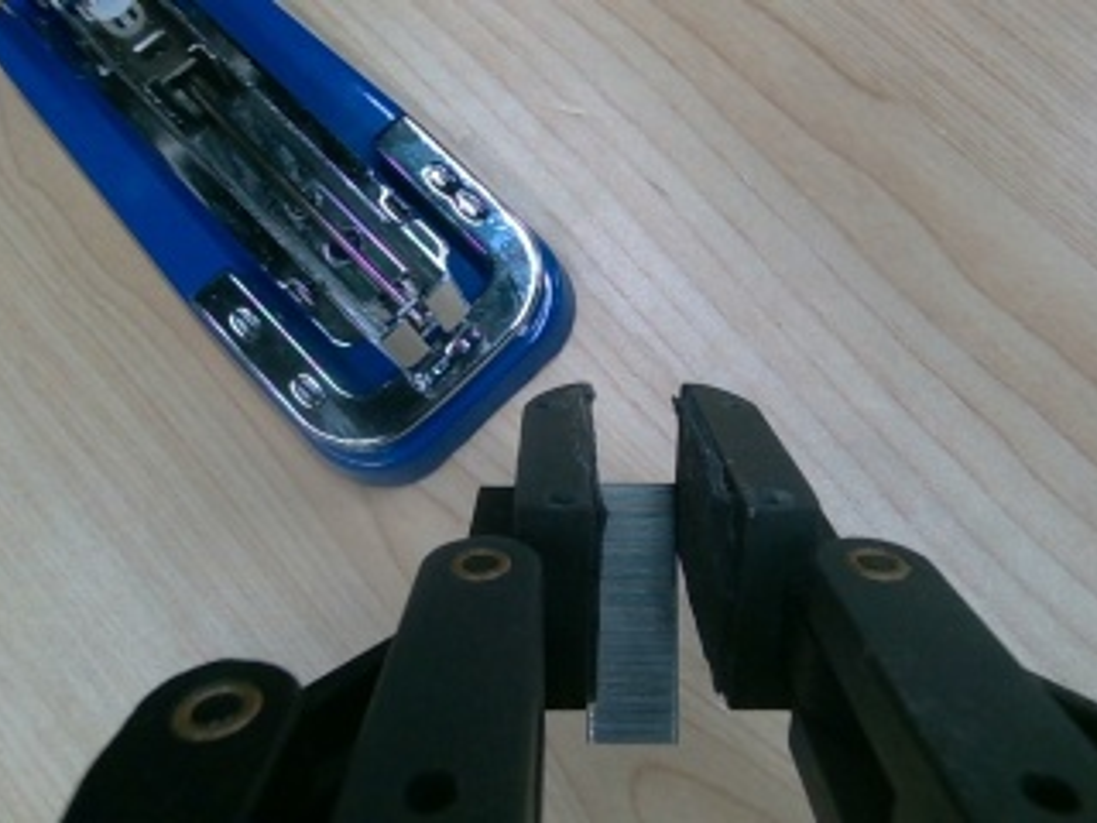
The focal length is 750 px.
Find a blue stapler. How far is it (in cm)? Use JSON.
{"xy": [361, 269], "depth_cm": 13.7}
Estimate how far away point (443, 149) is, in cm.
14.2
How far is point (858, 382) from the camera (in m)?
0.14
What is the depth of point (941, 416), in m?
0.14
